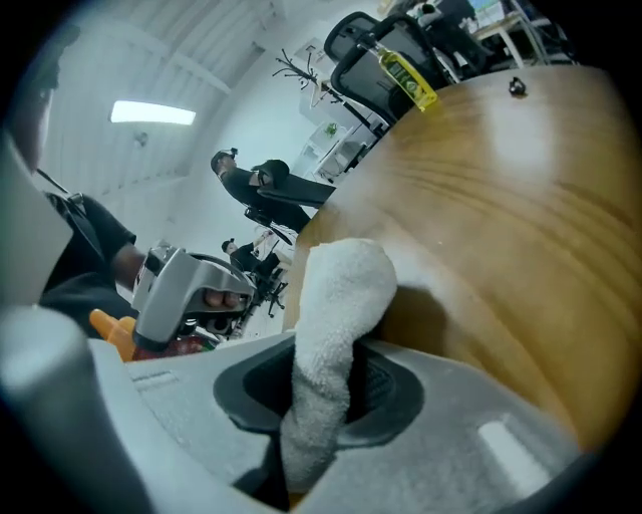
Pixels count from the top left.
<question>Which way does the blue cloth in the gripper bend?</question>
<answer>The cloth is white, not blue</answer>
<question>Could you tell me how far apart point (193, 247) and the fluffy white cloth near (336, 322) really are?</question>
<answer>160.3 inches</answer>
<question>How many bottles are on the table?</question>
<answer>One bottle</answer>
<question>How far off is the fluffy white cloth near (336, 322) from whoever took this picture?</question>
<answer>2.7 inches</answer>
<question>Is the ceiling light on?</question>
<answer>Yes, the ceiling light is on.</answer>
